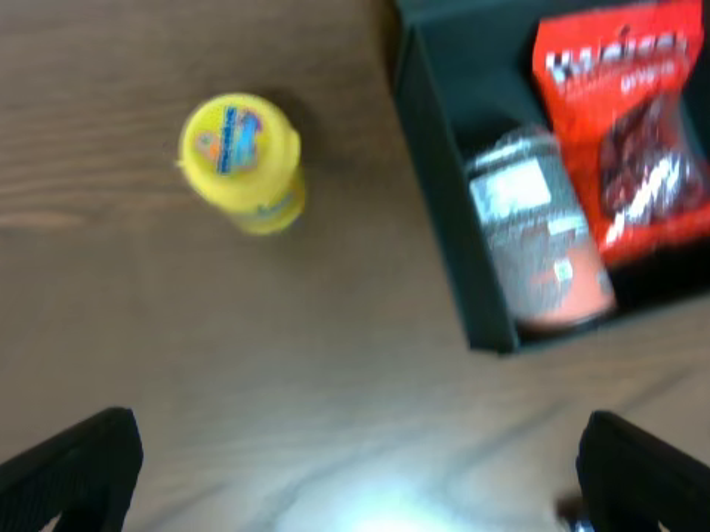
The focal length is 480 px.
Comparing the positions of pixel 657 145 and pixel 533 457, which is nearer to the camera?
pixel 657 145

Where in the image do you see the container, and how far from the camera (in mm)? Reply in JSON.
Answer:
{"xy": [440, 207], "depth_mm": 298}

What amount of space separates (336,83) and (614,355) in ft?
0.855

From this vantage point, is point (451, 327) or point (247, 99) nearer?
point (247, 99)

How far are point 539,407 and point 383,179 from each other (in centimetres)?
17.9

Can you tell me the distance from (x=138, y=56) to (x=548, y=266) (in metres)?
0.301

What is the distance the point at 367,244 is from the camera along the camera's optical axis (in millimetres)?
318

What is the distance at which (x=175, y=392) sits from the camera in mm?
302

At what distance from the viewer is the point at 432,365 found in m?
0.309

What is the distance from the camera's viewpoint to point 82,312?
0.307 meters

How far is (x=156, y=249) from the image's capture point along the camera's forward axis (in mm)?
314

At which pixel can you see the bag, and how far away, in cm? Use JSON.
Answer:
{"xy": [636, 126], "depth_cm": 27.9}

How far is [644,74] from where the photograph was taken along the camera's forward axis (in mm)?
283

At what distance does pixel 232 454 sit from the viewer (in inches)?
11.74

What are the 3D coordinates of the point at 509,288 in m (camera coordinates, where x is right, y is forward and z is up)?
(0.082, 0.255, -0.012)

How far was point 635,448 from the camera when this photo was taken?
7.5 cm

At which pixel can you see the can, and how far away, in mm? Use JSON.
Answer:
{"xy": [539, 237], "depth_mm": 252}

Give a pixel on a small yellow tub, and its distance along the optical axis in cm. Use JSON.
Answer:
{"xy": [241, 163], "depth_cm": 23.1}

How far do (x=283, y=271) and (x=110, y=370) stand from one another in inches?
4.95

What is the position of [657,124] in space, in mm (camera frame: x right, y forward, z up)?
(175, 275, 82)
